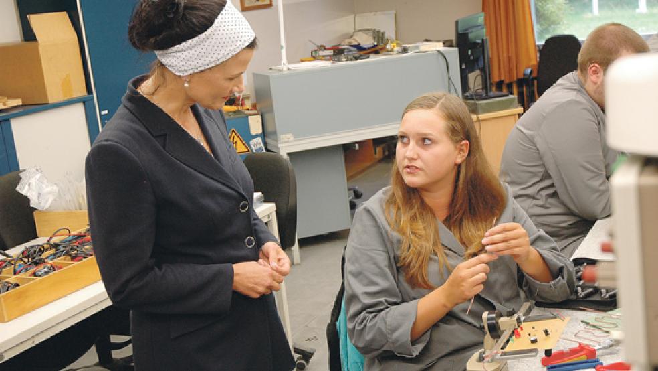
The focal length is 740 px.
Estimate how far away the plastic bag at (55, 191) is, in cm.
271.9
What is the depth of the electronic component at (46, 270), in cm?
217.0
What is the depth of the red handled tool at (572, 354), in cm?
151.1
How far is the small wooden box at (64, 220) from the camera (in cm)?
275.2
